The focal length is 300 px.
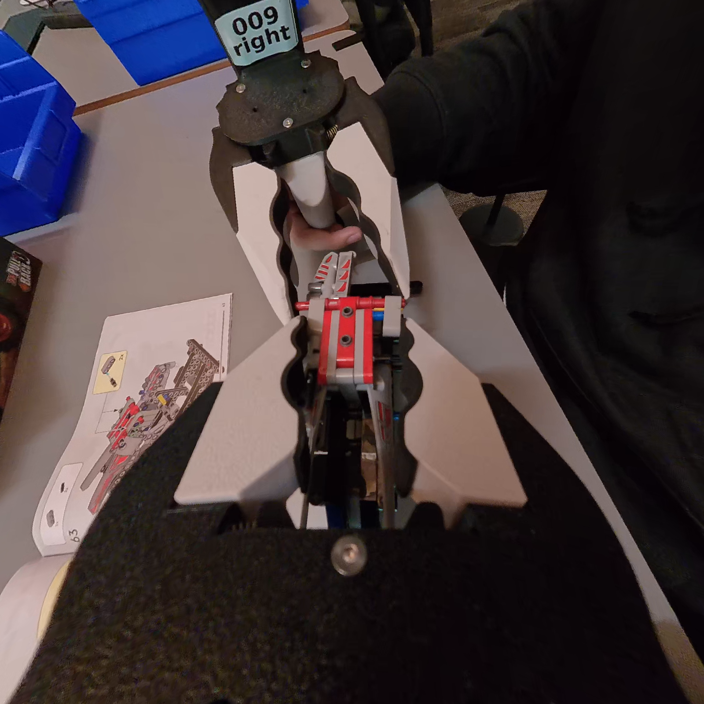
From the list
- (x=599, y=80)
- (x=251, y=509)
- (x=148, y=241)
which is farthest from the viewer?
(x=148, y=241)

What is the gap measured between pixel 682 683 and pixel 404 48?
1.306 metres

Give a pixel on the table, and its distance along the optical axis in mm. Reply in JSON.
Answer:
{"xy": [152, 213], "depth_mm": 335}

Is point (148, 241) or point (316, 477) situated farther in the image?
point (148, 241)

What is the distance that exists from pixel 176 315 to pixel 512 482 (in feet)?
0.963

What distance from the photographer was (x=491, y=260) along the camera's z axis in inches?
13.71

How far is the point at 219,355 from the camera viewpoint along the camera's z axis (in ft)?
0.819

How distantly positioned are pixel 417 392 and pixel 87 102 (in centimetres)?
69.7

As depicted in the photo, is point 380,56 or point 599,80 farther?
point 380,56

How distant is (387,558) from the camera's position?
0.049m

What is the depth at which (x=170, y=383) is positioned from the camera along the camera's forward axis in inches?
9.66

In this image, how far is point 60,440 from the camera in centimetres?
24.0

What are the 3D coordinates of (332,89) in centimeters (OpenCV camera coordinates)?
(-1.1, -14.6, 16.4)

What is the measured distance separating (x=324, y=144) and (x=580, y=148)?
0.184 meters

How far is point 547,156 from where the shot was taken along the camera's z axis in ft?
0.924

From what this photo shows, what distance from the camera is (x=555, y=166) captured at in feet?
0.917

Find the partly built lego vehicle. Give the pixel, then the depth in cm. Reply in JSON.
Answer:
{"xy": [346, 343], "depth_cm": 13.4}

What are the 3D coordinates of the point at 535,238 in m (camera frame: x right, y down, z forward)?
(0.162, -0.100, 0.261)

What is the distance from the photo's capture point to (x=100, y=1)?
37.2 cm
